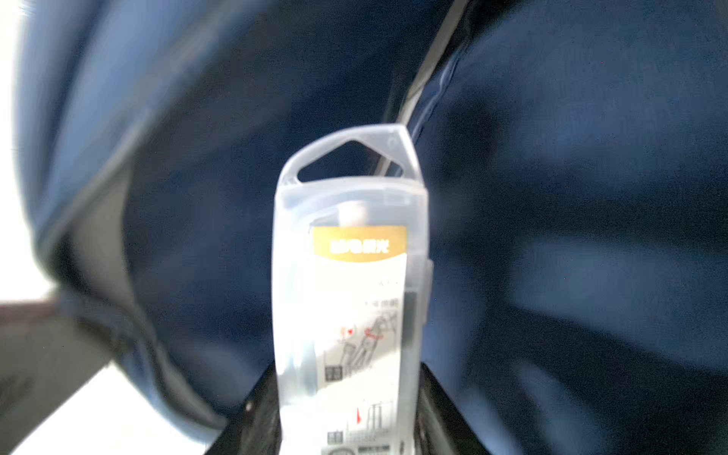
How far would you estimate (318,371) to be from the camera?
0.07m

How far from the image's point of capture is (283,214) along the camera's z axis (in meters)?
0.06

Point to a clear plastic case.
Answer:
(351, 275)

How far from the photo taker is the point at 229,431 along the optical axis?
0.190 feet

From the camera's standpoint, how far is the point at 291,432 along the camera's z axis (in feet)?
0.21

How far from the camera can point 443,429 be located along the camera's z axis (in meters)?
0.06

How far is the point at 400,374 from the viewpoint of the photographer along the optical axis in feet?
0.22

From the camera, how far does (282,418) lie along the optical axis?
0.219 ft
